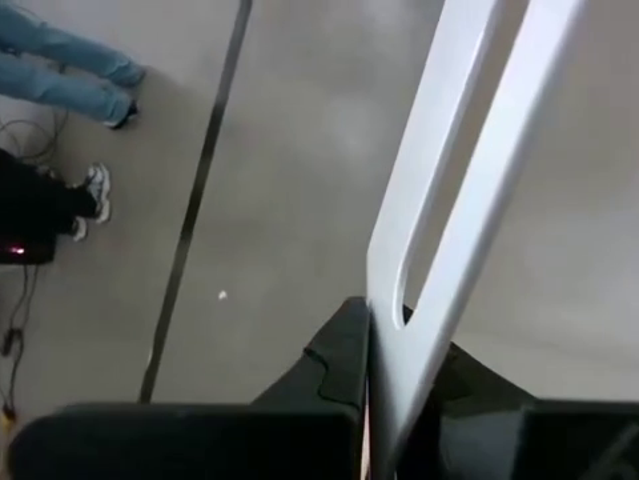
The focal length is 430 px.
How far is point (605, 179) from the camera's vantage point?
366 millimetres

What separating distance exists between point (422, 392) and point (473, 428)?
17 mm

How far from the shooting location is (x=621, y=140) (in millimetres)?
361

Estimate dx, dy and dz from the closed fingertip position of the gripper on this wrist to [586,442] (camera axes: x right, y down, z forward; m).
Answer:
(0.008, -0.003, -0.074)

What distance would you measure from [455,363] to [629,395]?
0.382 m

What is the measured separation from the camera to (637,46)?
35.7 centimetres

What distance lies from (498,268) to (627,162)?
5.57 inches

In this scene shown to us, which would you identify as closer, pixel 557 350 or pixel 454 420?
pixel 454 420

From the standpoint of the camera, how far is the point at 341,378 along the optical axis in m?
0.065

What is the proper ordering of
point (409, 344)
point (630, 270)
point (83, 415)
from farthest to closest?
point (630, 270)
point (409, 344)
point (83, 415)

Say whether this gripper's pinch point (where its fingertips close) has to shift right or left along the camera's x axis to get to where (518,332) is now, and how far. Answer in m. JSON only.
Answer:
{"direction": "right", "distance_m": 0.173}

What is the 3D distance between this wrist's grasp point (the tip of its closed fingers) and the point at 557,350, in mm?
347

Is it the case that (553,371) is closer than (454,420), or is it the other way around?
(454,420)

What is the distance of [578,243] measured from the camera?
1.229ft

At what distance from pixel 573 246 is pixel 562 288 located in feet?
0.130

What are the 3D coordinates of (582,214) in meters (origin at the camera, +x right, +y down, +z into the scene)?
(0.235, -0.023, 0.374)

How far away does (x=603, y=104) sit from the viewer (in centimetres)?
36.8

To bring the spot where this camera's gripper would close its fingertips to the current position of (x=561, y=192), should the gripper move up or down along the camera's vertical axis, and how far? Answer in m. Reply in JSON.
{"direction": "up", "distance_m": 0.063}

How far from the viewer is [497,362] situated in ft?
1.331

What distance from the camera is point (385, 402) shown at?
0.080 m

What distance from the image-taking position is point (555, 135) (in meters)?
0.388

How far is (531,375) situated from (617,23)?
0.323 m

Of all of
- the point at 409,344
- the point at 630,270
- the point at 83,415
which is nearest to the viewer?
the point at 83,415

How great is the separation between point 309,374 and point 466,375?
0.025 metres

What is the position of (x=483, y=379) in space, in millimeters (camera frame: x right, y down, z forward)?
(25, 21, 65)

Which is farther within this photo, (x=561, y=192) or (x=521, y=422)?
(x=561, y=192)

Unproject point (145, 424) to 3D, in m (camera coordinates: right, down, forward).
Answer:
(-0.014, 0.015, 0.034)
